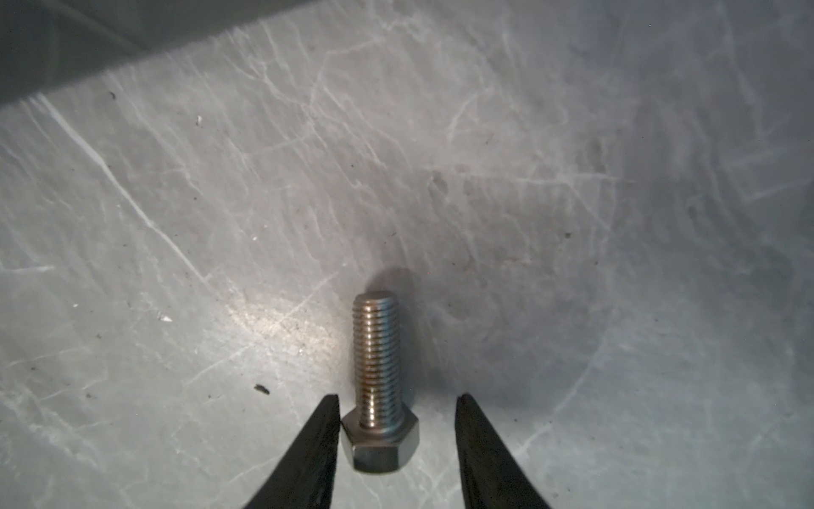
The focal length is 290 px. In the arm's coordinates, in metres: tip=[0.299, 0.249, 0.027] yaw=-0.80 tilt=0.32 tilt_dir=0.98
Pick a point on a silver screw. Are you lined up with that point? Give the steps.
Silver screw: pixel (380, 437)
Where the gripper would land: (394, 410)
Error right in the image ≈ -0.004 m
Error up in the image ≈ -0.004 m
Image right, in the arm's axes = (cos(yaw), sin(yaw)) = (cos(-0.80), sin(-0.80)) = (0.697, -0.717)
Image up, in the arm's axes = (-sin(yaw), cos(yaw)) = (0.717, 0.697)
Move = error right × image right + error up × image up = -0.004 × (0.697, -0.717) + (-0.004) × (0.717, 0.697) = (-0.006, 0.000) m
New position = tip + move = (0.299, 0.249) + (-0.006, 0.000) = (0.293, 0.249) m
Distance to move = √((-0.006)² + 0.000²) = 0.006 m
Lined up (within 0.02 m)? 0.006 < 0.02, so yes
